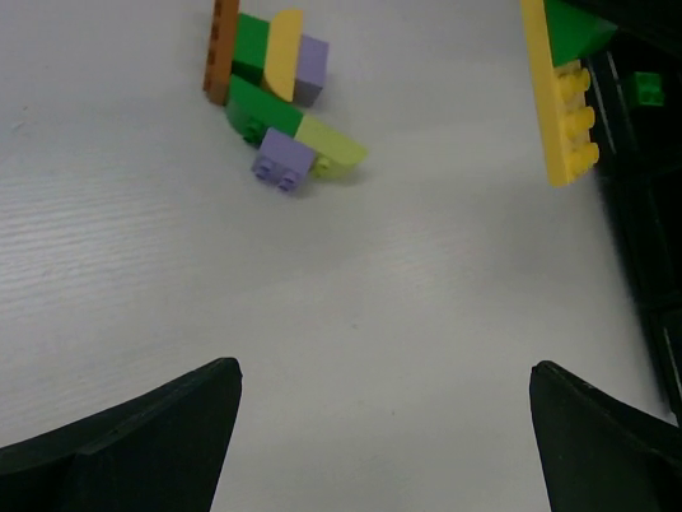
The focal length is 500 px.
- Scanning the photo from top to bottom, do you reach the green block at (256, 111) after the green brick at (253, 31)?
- Yes.
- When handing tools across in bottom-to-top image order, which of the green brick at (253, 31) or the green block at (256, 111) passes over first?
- The green block.
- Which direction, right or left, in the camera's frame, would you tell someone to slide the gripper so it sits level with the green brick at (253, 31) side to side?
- Left.
